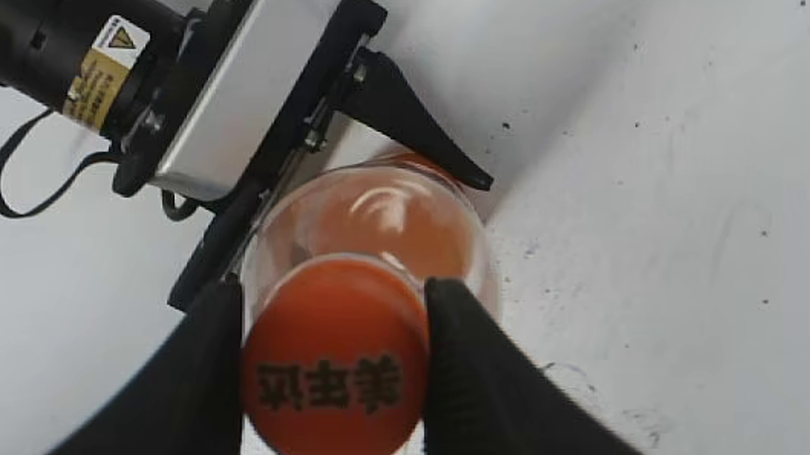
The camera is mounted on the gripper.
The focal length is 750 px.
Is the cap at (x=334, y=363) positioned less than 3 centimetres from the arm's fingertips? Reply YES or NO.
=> YES.
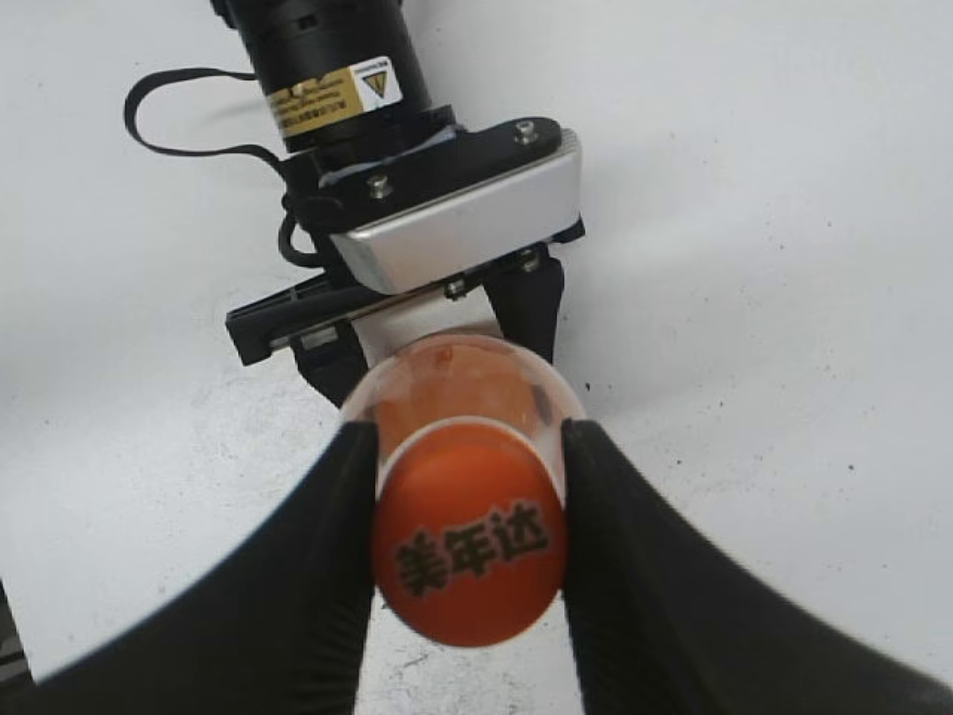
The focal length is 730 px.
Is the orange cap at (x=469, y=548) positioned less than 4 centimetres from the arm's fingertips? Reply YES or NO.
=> YES.
